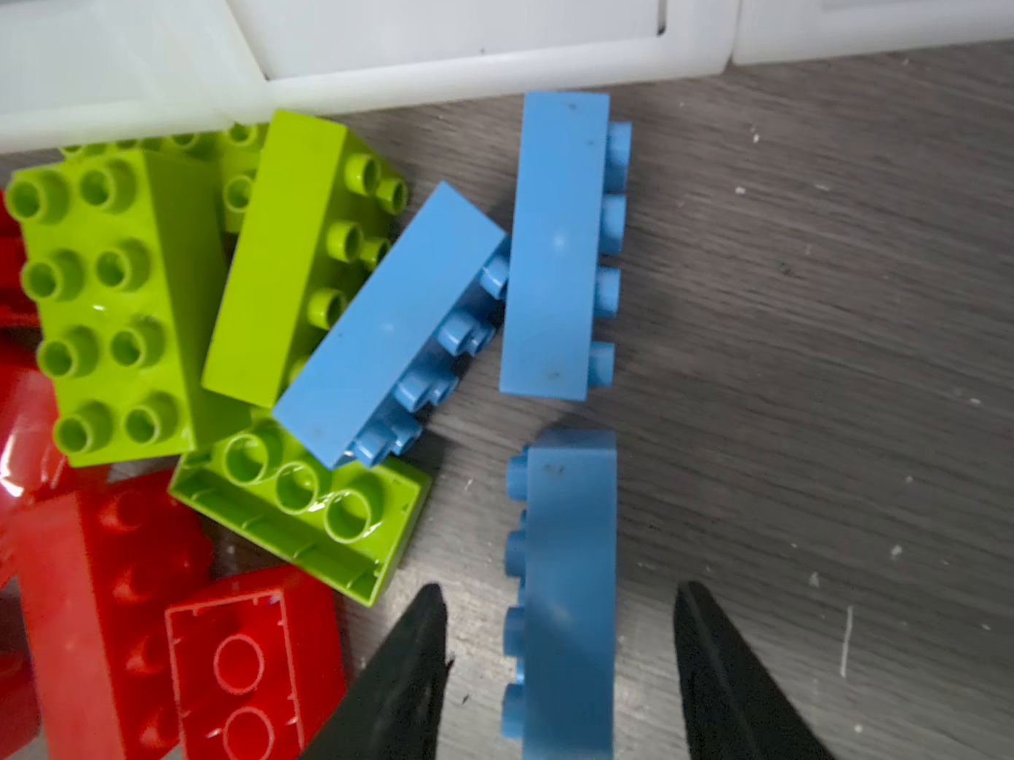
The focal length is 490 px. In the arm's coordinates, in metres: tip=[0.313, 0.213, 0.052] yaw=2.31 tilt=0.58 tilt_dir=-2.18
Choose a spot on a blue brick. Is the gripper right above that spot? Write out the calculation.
Blue brick: at (566, 642)
Going straight down, the gripper lands at: (564, 590)
Offset right in the image ≈ 0.000 m
Offset up in the image ≈ -0.010 m
Image right, in the arm's axes = (cos(yaw), sin(yaw)) = (cos(2.31), sin(2.31)) = (-0.674, 0.739)
Image up, in the arm's axes = (-sin(yaw), cos(yaw)) = (-0.739, -0.674)
Move = offset right × image right + offset up × image up = 0.000 × (-0.674, 0.739) + (-0.010) × (-0.739, -0.674) = (0.007, 0.007) m
Goal = tip + move = (0.313, 0.213) + (0.007, 0.007) = (0.320, 0.220) m
Length of the move = √(0.007² + 0.007²) = 0.010 m
Lined up (within 0.02 m)? 0.010 < 0.02, so yes
